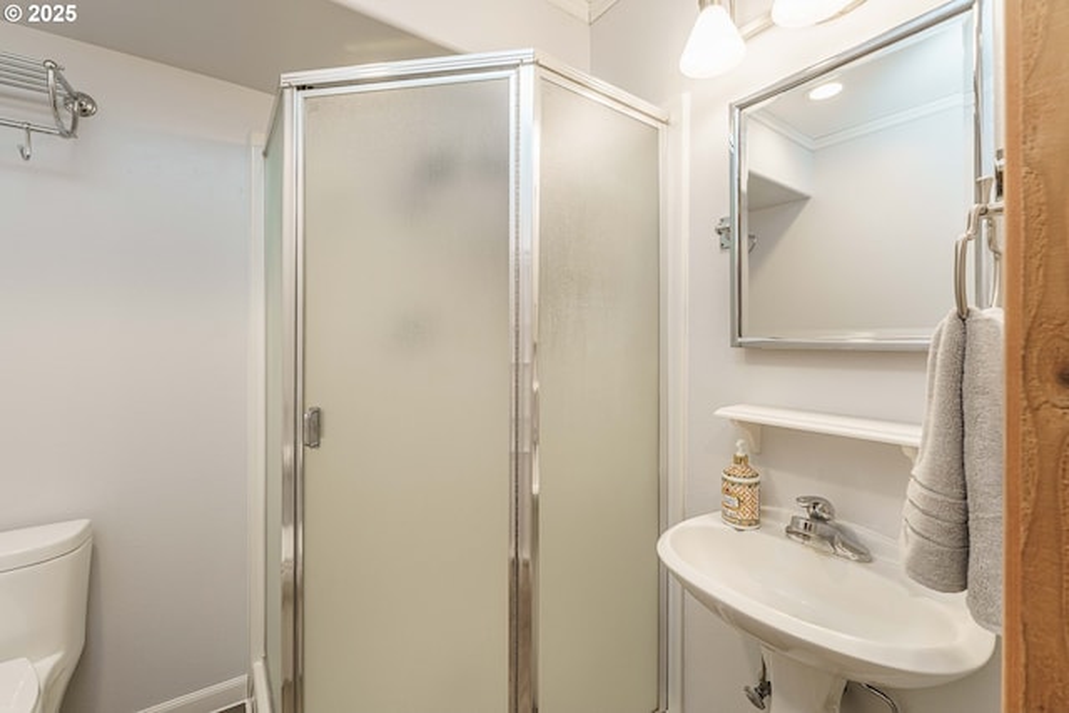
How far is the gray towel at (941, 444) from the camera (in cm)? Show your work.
Edge pixels: (949, 311), (949, 592)
Real size ≈ 31.0 cm
Size in pixels = 592 − 311 = 281 px
Focal length ≈ 460 px
Distance = focal length × real size ÷ size in pixels = 460 × 31.0 ÷ 281 = 50.7 cm
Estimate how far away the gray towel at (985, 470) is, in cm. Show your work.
Edge pixels: (983, 308), (983, 626)
Real size ≈ 32.9 cm
Size in pixels = 626 − 308 = 318 px
Distance = focal length × real size ÷ size in pixels = 460 × 32.9 ÷ 318 = 47.6 cm
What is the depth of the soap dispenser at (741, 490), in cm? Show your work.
Edge pixels: (741, 439), (740, 529)
Real size ≈ 22.7 cm
Size in pixels = √((741 − 740)² + (529 − 439)²) = 90 px
Distance = focal length × real size ÷ size in pixels = 460 × 22.7 ÷ 90 = 116.0 cm
